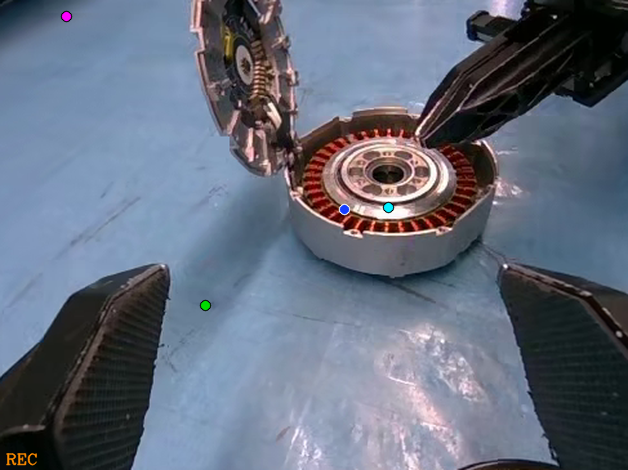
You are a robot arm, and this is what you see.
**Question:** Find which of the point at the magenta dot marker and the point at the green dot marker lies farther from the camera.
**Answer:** point at the magenta dot marker

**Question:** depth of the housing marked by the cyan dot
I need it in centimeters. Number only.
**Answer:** 21.7

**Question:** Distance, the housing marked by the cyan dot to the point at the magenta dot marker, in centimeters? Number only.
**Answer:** 44.7

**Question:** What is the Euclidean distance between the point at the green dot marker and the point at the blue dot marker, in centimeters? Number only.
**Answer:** 7.3

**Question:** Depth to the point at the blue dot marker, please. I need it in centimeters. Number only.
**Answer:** 22.0

